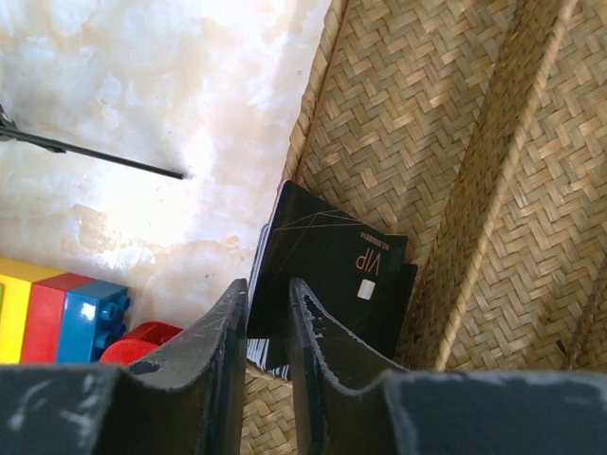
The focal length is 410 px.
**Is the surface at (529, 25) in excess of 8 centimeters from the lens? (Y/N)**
Y.

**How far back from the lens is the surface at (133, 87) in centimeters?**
I'd estimate 22.7 centimeters.

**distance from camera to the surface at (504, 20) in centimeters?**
The camera is 21.8 centimeters from the surface at (504, 20).

